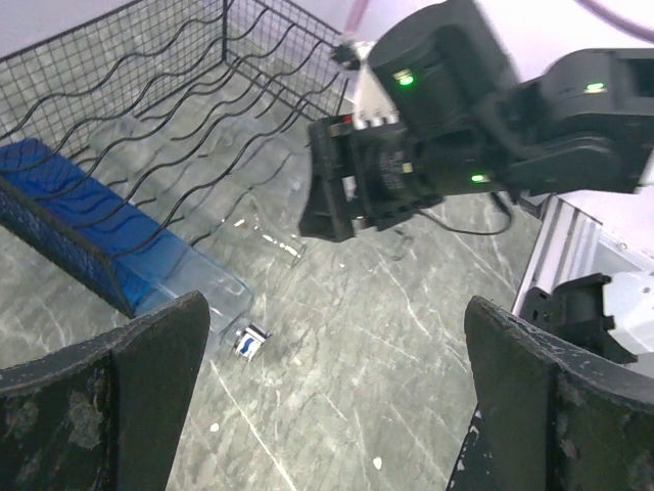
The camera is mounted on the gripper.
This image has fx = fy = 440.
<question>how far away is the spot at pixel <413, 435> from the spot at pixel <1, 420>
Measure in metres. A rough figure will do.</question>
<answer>0.44</answer>
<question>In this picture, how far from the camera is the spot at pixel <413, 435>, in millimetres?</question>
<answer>447</answer>
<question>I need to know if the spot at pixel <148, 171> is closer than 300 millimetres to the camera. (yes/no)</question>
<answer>No</answer>
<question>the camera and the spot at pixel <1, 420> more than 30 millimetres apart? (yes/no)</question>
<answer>Yes</answer>
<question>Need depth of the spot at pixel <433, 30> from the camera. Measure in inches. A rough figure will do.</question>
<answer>9</answer>
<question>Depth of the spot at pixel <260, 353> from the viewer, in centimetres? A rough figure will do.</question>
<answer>46</answer>
